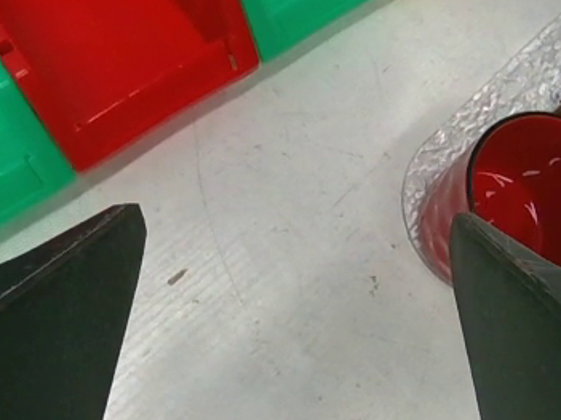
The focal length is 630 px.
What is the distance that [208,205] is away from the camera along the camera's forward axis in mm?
372

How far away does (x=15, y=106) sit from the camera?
0.303 m

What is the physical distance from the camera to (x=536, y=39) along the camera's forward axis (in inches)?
16.66

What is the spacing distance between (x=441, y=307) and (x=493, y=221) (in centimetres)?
6.1

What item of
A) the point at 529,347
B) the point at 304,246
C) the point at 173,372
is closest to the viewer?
the point at 529,347

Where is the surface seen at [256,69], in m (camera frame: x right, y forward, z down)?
(-0.014, 0.369, -0.083)

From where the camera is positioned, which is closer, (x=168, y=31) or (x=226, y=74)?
(x=226, y=74)

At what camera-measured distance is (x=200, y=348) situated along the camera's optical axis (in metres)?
0.354

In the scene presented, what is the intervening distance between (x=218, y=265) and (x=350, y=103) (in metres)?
0.132

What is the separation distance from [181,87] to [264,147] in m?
0.065

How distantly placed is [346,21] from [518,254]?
327 millimetres

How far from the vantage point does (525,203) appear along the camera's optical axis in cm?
37.8

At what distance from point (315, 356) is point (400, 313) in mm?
56

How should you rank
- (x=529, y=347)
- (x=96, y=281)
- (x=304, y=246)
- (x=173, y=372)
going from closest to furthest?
1. (x=529, y=347)
2. (x=96, y=281)
3. (x=173, y=372)
4. (x=304, y=246)

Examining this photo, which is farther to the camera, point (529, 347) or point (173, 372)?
point (173, 372)

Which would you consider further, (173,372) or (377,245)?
(377,245)

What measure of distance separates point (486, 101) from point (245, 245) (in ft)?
0.611

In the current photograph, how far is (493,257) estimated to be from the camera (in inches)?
4.45

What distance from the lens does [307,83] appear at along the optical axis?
0.396m

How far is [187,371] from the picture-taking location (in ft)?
1.149

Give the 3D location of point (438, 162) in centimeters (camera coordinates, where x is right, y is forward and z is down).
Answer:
(10.0, 39.4, -3.0)

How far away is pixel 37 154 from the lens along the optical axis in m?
0.320

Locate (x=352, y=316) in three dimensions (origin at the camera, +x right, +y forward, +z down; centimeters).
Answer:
(4.2, 36.7, 6.1)
